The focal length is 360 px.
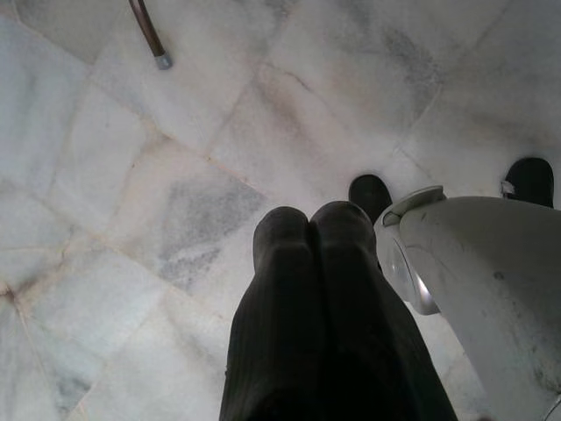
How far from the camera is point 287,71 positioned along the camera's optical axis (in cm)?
58.1

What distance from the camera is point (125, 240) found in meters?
0.662

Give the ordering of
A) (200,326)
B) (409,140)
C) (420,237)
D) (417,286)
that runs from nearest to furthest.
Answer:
(420,237), (417,286), (409,140), (200,326)

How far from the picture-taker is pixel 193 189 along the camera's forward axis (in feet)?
2.067

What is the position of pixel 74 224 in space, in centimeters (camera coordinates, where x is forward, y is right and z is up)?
(67.2, -39.5, -2.7)

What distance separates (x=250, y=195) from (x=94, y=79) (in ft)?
1.118

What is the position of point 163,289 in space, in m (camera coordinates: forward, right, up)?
(0.667, -0.225, -0.150)

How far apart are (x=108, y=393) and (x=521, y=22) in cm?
97.9

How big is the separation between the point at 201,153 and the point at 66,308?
0.416 meters

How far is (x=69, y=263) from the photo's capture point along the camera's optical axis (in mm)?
685

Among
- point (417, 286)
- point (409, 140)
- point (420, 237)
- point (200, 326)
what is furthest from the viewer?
point (200, 326)

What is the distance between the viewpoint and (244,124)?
23.68 inches

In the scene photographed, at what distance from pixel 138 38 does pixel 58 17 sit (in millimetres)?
151

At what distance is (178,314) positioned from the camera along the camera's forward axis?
671mm

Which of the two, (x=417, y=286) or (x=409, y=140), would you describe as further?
(x=409, y=140)

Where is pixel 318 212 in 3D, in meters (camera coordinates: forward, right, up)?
(0.093, 0.009, -0.001)

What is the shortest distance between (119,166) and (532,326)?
0.658 metres

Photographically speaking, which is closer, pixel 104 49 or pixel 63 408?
pixel 104 49

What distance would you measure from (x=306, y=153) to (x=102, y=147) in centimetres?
36.6

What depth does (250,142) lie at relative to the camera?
60.5cm

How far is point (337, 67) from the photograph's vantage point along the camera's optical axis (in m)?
0.572

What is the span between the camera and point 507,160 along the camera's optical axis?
0.565 metres
